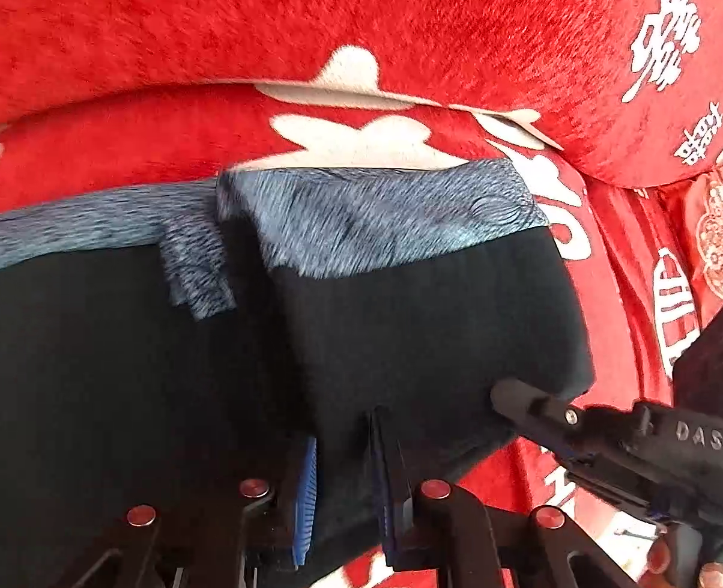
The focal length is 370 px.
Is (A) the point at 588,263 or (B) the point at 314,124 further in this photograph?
(A) the point at 588,263

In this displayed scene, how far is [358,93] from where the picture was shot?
0.236 m

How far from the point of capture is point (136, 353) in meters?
0.132

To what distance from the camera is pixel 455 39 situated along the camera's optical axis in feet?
0.635

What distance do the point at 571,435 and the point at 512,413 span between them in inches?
1.20

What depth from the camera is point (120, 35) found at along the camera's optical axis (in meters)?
0.117

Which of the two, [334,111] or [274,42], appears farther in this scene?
[334,111]

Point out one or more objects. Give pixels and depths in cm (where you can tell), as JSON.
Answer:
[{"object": "large white double-happiness character", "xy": [668, 31]}, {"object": "black pants", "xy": [74, 392], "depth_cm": 11.4}, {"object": "red cushion", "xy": [403, 20], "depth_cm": 17.2}, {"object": "red sofa cover", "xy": [223, 2]}]

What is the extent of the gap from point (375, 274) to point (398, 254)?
0.017 metres

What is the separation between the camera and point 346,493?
0.422ft

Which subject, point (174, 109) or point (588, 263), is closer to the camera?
point (174, 109)

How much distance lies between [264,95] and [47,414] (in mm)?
227

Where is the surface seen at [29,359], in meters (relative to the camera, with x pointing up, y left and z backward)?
(-0.025, 0.140, -0.107)

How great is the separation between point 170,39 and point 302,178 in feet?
0.346

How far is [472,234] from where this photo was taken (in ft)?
0.636

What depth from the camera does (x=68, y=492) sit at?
98mm

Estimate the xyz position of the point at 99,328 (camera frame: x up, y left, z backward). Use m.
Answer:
(-0.013, 0.110, -0.127)

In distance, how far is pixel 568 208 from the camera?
0.369 metres
